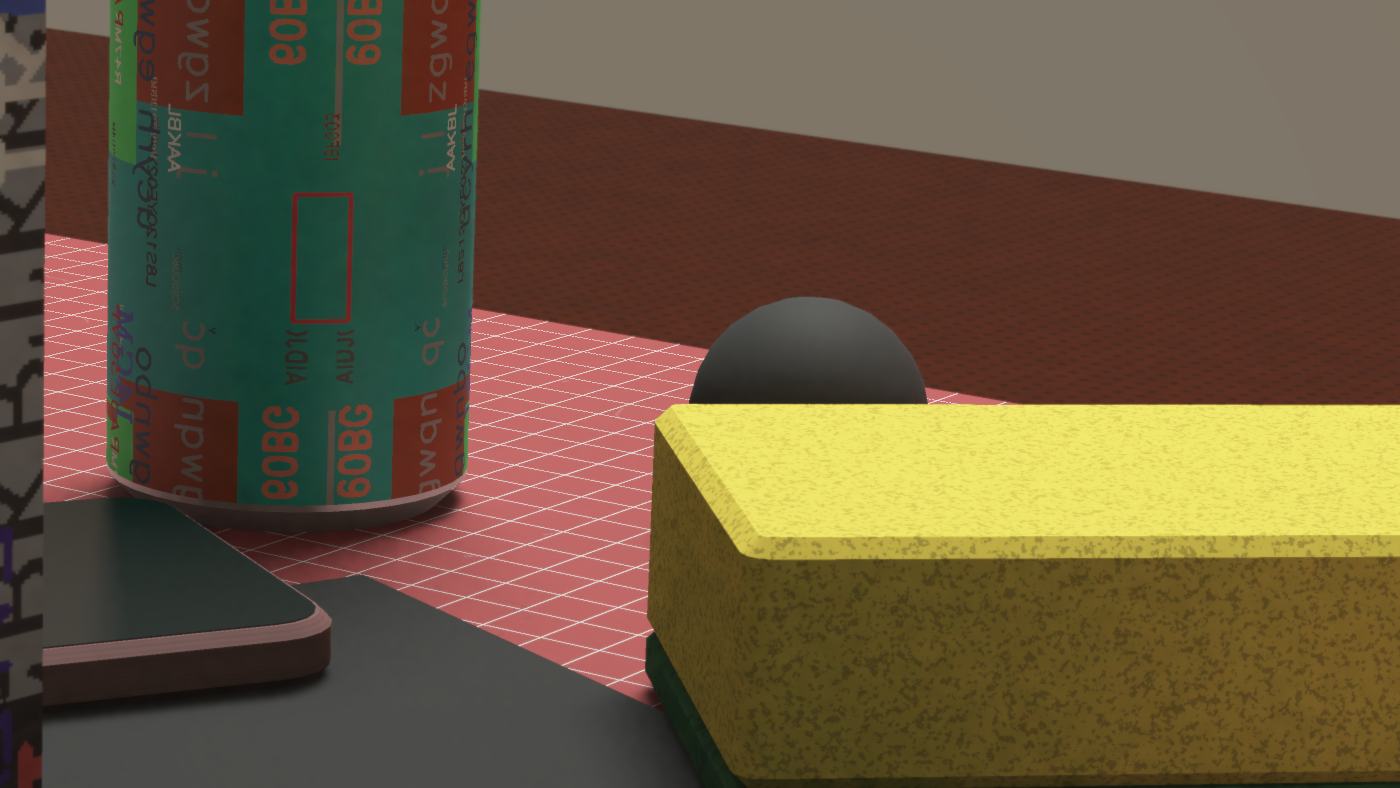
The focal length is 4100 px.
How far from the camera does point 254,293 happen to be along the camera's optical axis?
57.4 centimetres

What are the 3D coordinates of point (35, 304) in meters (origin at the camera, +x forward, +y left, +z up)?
(0.333, 0.054, 0.007)

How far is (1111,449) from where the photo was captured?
49.8 cm

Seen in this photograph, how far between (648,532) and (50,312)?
0.564ft

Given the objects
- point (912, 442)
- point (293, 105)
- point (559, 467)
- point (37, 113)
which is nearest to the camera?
point (37, 113)

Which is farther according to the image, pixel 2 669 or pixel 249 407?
pixel 249 407

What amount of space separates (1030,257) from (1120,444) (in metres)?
4.27

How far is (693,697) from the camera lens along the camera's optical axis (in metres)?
0.48

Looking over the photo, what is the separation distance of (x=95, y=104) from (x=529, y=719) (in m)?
5.12

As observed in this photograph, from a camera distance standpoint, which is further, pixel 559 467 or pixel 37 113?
pixel 559 467

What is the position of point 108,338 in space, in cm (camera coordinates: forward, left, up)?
(59.6, 8.6, 0.8)

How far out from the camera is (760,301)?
4.44 m

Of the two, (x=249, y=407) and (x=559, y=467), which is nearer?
(x=249, y=407)

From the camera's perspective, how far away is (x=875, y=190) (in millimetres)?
5143

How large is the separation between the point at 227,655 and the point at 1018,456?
0.10m

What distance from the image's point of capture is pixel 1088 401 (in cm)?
403.4

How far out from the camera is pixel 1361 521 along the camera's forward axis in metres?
0.47

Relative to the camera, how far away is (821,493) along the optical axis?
47.1 cm

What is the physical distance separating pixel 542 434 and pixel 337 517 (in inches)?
2.83

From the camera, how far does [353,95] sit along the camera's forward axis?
0.57 meters

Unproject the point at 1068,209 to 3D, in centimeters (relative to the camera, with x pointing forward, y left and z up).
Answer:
(506.7, -45.5, 22.8)

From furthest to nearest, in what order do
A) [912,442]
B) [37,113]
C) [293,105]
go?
[293,105] → [912,442] → [37,113]

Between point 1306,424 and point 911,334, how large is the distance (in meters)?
3.79
